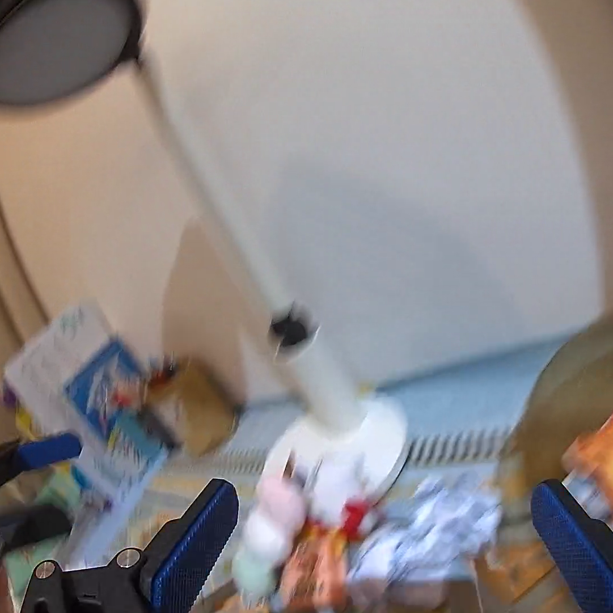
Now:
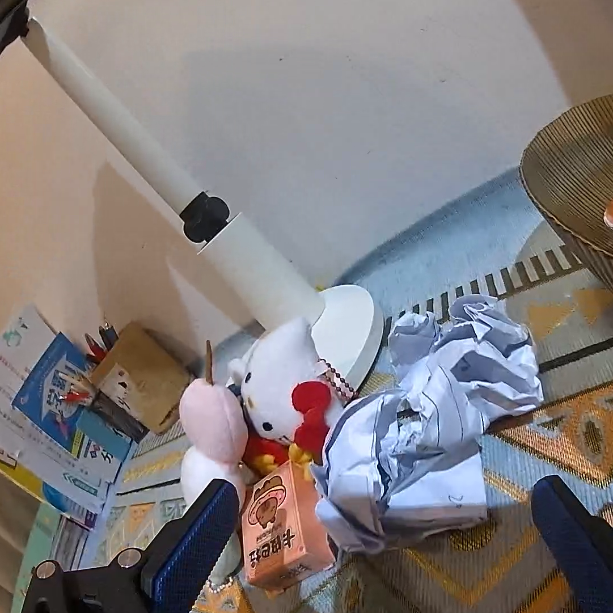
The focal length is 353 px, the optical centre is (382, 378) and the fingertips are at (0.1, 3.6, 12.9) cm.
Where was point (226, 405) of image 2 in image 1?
[296, 502]
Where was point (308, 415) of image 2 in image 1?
[350, 519]
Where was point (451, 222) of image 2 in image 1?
[481, 368]
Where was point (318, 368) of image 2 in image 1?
[363, 491]
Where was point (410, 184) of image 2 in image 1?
[456, 334]
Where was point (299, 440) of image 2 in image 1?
[338, 530]
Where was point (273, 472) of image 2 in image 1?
[314, 542]
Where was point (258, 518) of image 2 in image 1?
[299, 568]
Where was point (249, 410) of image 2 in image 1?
[309, 506]
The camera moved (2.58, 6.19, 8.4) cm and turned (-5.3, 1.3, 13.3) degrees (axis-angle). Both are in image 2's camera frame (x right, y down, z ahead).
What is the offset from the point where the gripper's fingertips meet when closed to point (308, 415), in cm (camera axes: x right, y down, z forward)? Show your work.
Same point in image 1: (350, 519)
Lens distortion: too large to triangulate
Depth ≈ 15.0 cm
Right of the camera = (x − centre x) × depth ÷ focal length = (308 − 382) × 15.0 ÷ 353 = -3.1 cm
Down from the camera = (y − centre y) × depth ÷ focal length = (415 − 378) × 15.0 ÷ 353 = 1.6 cm
From the fingertips = (right, down, depth) − fingertips = (-3.1, 1.6, 15.0) − (0.1, 3.6, 12.9) = (-3.2, -2.0, 2.1) cm
Between the fingers? no
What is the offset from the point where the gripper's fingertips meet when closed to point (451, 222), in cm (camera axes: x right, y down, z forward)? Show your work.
Same point in image 1: (481, 368)
Lens distortion: too large to triangulate
Depth ≈ 25.8 cm
Right of the camera ≈ 5.5 cm
Down from the camera ≈ -12.5 cm
From the fingertips = (right, down, depth) − fingertips = (5.5, -12.5, 25.8) − (0.1, 3.6, 12.9) = (5.4, -16.1, 12.9) cm
Between the fingers? no
